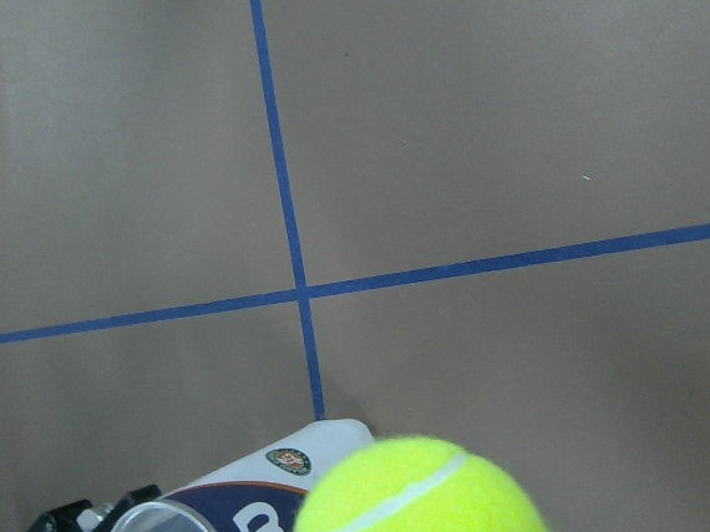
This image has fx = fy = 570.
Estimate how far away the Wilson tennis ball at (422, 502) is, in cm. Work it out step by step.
Physical size ≈ 5.5 cm
Opposite edges: (304, 502), (531, 502)
Apparent size = 531 - 304 = 227 px
Distance = focal length × physical size / apparent size = 570 × 5.5 / 227 = 13.8 cm
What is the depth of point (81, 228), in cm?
56.2
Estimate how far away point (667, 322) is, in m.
0.39
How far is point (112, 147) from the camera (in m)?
0.55
